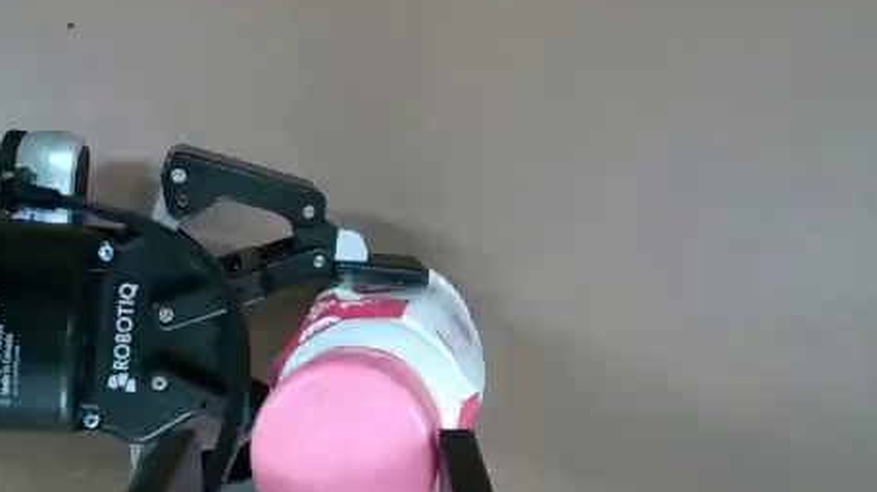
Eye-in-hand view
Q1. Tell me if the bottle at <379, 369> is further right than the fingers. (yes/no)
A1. yes

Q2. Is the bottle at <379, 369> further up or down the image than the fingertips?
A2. up

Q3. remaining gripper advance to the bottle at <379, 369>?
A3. 0.9 cm

